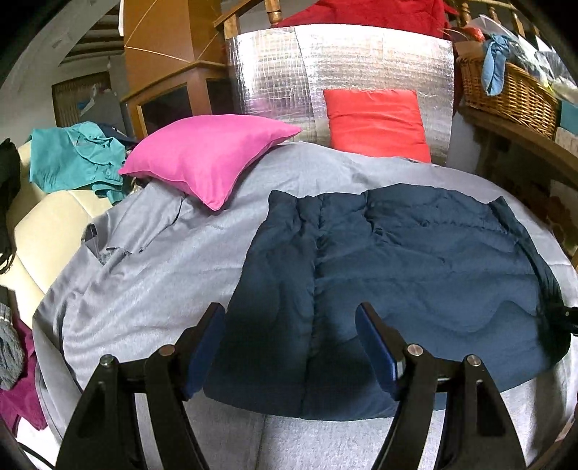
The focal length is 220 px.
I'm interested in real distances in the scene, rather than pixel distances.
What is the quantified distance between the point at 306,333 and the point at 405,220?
7.20 inches

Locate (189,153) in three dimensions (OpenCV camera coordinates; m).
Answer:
(-0.215, -0.207, 0.416)

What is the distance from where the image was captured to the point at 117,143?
1.764ft

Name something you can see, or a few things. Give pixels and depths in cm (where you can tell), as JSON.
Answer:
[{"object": "grey bedspread", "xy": [163, 275], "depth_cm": 32.9}, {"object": "silver foil panel", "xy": [275, 72], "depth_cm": 72.8}, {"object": "pink pillow", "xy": [210, 152], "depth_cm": 42.1}, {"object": "wicker basket", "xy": [506, 87]}, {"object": "red pillow", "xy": [376, 123], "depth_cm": 68.6}, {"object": "large navy quilted jacket", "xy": [415, 268], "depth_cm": 18.7}]

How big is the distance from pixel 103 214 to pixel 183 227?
258 mm

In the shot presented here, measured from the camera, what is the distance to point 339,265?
21.1cm

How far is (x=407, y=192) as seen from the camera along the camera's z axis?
0.877 feet

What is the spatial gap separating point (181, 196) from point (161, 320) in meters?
0.356

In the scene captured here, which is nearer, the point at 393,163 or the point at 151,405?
the point at 151,405

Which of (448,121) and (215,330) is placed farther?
(448,121)

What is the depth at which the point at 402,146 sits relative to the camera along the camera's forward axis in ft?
2.187

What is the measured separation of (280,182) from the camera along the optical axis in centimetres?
53.7

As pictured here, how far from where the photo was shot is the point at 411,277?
17.9cm

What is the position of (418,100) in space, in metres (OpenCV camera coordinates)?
(0.562, -0.640, 0.673)

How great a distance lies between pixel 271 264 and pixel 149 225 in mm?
407

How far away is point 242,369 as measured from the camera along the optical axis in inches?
5.80

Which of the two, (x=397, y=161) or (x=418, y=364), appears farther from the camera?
(x=397, y=161)

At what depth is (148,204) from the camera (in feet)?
1.553
